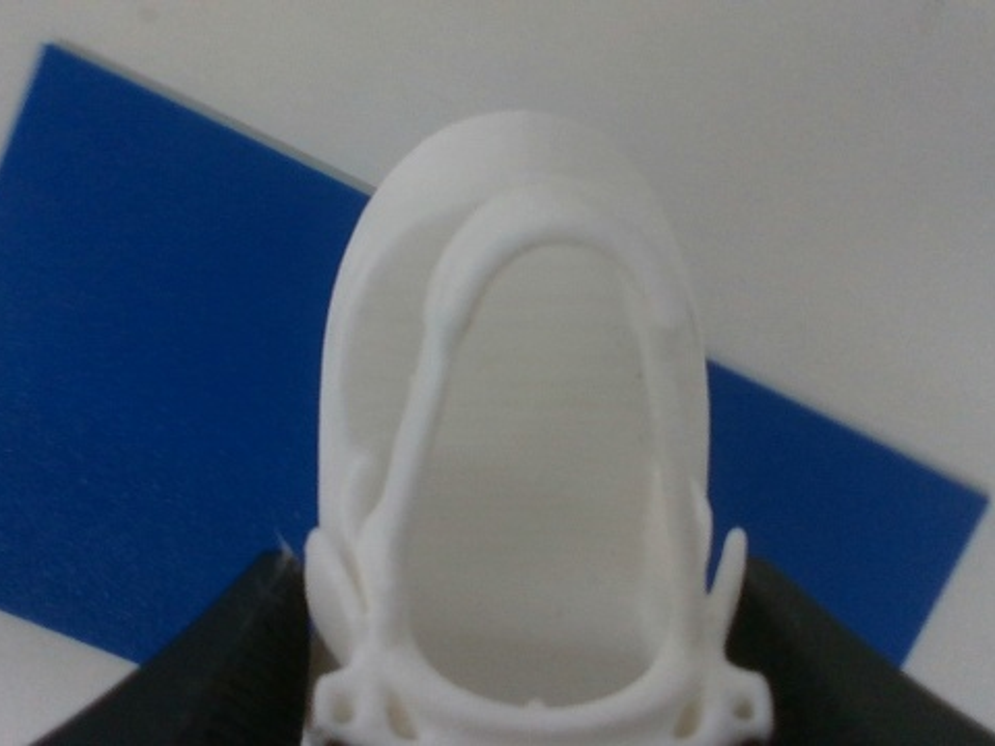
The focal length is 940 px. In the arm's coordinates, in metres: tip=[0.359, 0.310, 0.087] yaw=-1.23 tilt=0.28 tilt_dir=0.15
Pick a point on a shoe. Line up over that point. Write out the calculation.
Shoe: pixel (519, 444)
Spot straight below the gripper: (504, 620)
Error right in the picture ≈ 0.003 m
Error up in the picture ≈ 0.021 m
Picture right, in the arm's axes = (cos(yaw), sin(yaw)) = (cos(-1.23), sin(-1.23)) = (0.334, -0.942)
Picture up, in the arm's axes = (-sin(yaw), cos(yaw)) = (0.942, 0.334)
Move = error right × picture right + error up × picture up = 0.003 × (0.334, -0.942) + 0.021 × (0.942, 0.334) = (0.021, 0.004) m
New position = tip + move = (0.359, 0.310) + (0.021, 0.004) = (0.380, 0.314) m
Length of the move = √(0.021² + 0.004²) = 0.021 m
Lined up to begin with (within 0.02 m)? 0.021 ≥ 0.02, so no
